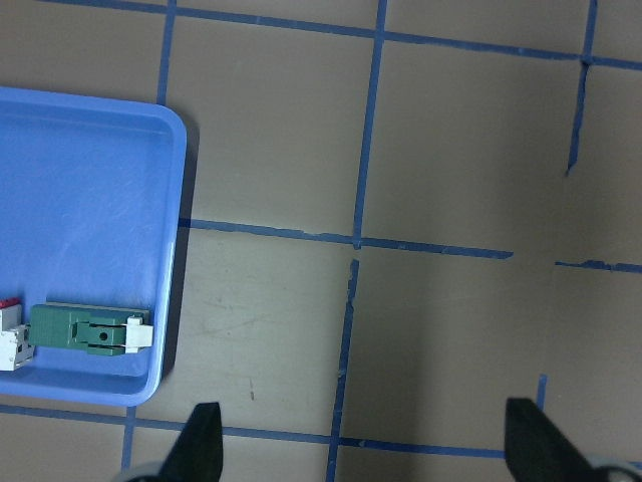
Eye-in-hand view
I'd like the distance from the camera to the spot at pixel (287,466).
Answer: Maybe 54.8 centimetres.
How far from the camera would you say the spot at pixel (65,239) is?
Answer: About 52.8 centimetres from the camera.
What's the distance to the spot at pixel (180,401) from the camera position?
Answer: Around 54.1 centimetres.
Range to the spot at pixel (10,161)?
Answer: I'd say 52.3 centimetres.
